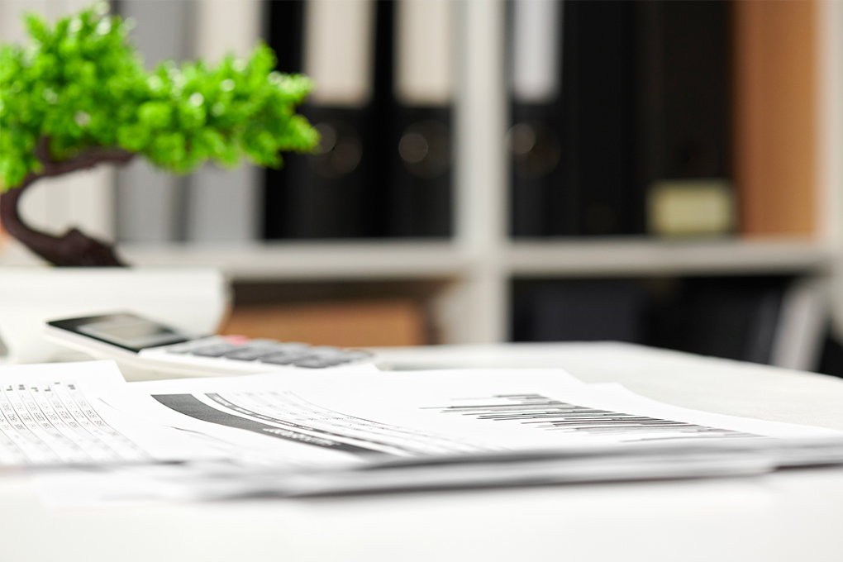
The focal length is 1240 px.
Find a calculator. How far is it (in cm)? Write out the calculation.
Location: (186, 350)
Edge pixels: (45, 335), (371, 359)
Size in the image = sqrt((371 - 45)**2 + (359 - 335)**2) = 327 px
Actual size ~ 16.7 cm
Depth = focal length * actual size / size in the image = 1240 * 16.7 / 327 = 63.3 cm
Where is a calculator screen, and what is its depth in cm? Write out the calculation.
Location: (124, 331)
Edge pixels: (51, 321), (188, 339)
Size in the image = sqrt((188 - 51)**2 + (339 - 321)**2) = 138 px
Actual size ~ 7.3 cm
Depth = focal length * actual size / size in the image = 1240 * 7.3 / 138 = 65.6 cm
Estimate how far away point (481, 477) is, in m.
0.431
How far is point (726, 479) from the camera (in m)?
0.444
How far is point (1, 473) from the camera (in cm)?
43.1
